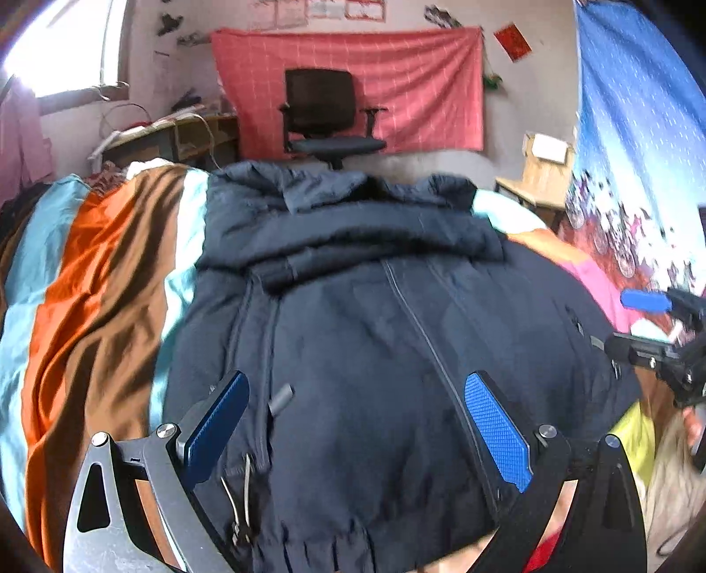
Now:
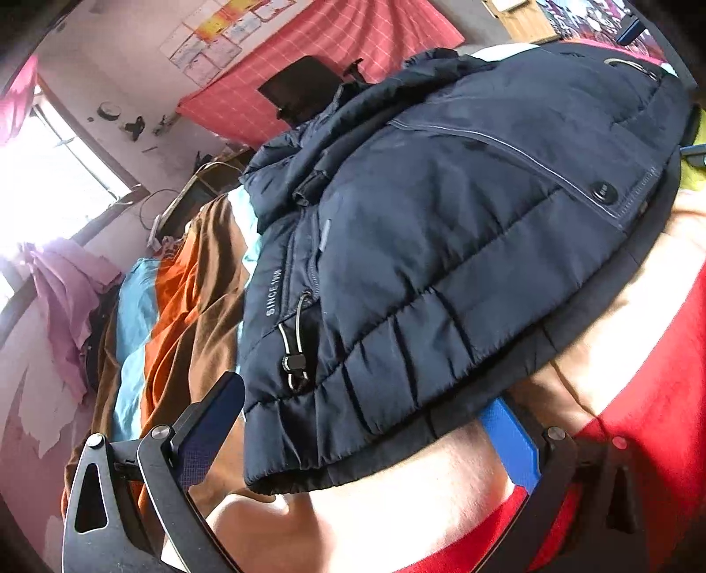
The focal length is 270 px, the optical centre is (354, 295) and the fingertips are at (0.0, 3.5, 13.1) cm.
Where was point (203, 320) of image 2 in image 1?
[108, 346]
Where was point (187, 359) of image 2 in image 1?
[84, 387]
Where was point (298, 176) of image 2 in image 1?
[268, 255]
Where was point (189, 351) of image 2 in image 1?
[87, 376]
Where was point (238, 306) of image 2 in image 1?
[149, 364]
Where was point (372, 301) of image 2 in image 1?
[319, 521]
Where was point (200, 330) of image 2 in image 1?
[104, 360]
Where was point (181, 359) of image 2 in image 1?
[79, 381]
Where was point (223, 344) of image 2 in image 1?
[134, 415]
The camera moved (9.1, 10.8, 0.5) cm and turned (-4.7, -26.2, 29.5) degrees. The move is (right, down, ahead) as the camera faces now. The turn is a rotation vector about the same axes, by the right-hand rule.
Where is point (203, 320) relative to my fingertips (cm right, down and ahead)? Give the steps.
Same point in image 1: (108, 346)
Lens distortion: too large to triangulate
Estimated depth ≈ 29.6 cm
Right of the camera ≈ -18.6 cm
Down from the camera ≈ 3.0 cm
Offset = (right, down, depth) - fingertips = (-18.6, 3.0, 29.6) - (0.0, 3.5, 13.1) = (-18.6, -0.5, 16.5) cm
Between the fingers? no
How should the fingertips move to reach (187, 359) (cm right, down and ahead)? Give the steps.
Same point in image 1: (84, 387)
Lens distortion: too large to triangulate
Estimated depth ≈ 26.5 cm
Right of the camera ≈ -19.4 cm
Down from the camera ≈ 7.4 cm
Offset = (right, down, depth) - fingertips = (-19.4, 7.4, 26.5) - (0.0, 3.5, 13.1) = (-19.4, 3.9, 13.4) cm
Between the fingers? no
